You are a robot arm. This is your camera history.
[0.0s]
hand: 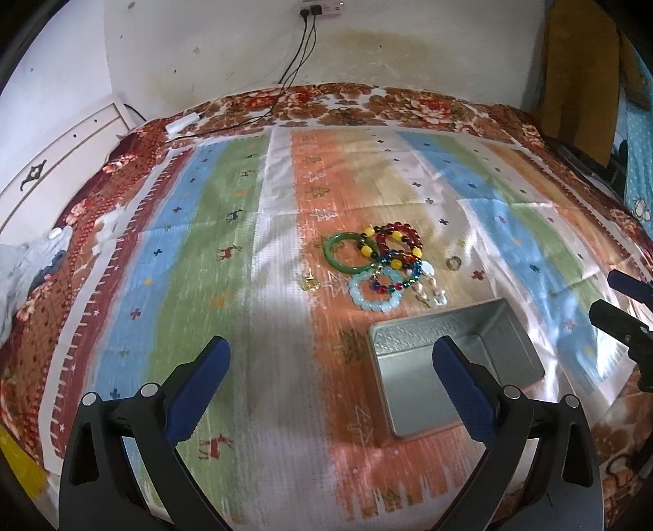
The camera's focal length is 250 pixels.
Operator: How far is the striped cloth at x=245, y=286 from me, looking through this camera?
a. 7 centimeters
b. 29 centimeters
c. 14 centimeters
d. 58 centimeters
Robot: b. 29 centimeters
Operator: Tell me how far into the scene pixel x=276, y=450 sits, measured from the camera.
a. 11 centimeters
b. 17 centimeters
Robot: b. 17 centimeters
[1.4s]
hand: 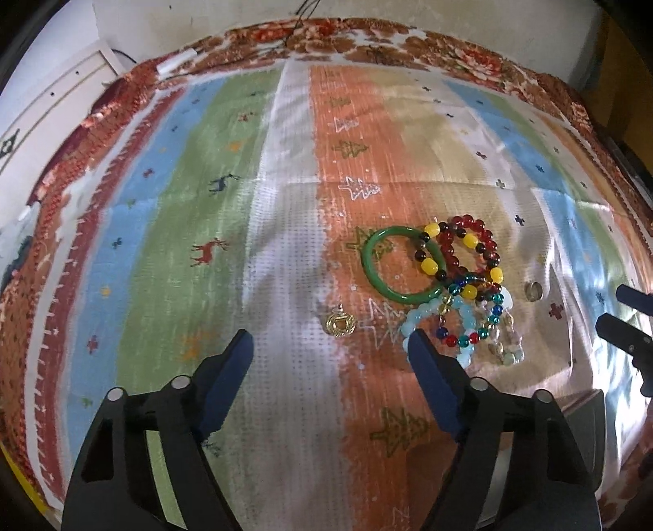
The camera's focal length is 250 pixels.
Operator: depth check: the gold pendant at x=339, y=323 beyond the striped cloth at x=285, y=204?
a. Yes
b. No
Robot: b. No
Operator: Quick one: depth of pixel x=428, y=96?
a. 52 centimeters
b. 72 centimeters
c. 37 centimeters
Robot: c. 37 centimeters
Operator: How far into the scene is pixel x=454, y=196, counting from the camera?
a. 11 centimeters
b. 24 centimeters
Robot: b. 24 centimeters
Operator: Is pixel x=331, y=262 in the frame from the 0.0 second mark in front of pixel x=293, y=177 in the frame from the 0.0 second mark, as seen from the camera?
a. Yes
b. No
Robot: a. Yes
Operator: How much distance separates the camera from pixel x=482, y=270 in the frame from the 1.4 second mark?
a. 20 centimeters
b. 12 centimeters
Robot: a. 20 centimeters
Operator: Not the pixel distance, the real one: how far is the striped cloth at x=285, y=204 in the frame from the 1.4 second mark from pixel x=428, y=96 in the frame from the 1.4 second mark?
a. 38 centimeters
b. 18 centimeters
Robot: a. 38 centimeters
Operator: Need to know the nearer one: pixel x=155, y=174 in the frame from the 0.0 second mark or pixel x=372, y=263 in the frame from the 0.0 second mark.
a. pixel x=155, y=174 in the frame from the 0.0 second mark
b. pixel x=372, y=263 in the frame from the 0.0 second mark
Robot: b. pixel x=372, y=263 in the frame from the 0.0 second mark
